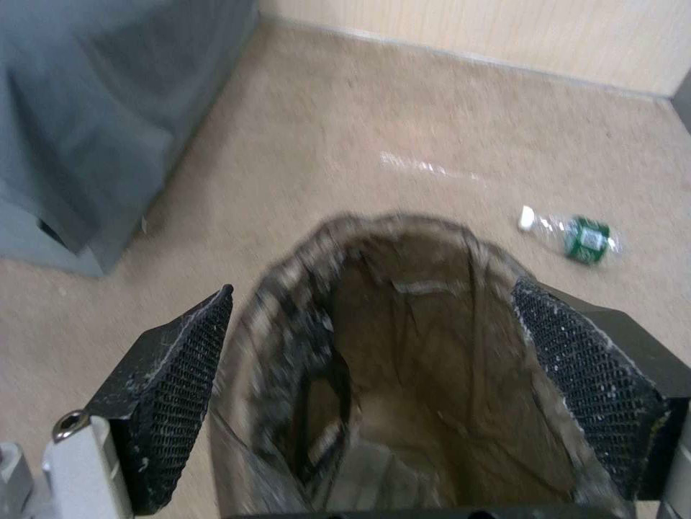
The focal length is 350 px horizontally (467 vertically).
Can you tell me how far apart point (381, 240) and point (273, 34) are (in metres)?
0.848

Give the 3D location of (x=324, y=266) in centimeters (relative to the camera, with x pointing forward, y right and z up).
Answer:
(27.4, -1.4, -0.1)

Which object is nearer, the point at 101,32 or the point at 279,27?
the point at 101,32

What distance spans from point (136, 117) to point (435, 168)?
1.822 ft

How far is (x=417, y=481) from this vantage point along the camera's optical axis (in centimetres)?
42.8

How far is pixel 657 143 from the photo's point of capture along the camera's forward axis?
87.9cm

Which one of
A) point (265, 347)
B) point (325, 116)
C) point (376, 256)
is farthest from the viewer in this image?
point (325, 116)

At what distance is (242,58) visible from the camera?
892 millimetres

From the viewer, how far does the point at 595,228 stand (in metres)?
0.623

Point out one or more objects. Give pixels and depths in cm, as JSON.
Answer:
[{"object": "green label", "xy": [573, 233], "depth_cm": 63.6}]

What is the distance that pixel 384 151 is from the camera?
764mm

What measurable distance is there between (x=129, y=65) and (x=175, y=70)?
96 millimetres

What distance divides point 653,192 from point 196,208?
97.8 cm

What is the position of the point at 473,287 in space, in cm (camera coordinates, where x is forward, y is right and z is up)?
(29.4, 11.0, -1.4)

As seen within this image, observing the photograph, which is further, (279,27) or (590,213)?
(279,27)

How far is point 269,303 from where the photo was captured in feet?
0.803

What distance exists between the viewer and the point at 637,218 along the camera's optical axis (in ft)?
2.406

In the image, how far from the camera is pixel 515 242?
669 millimetres
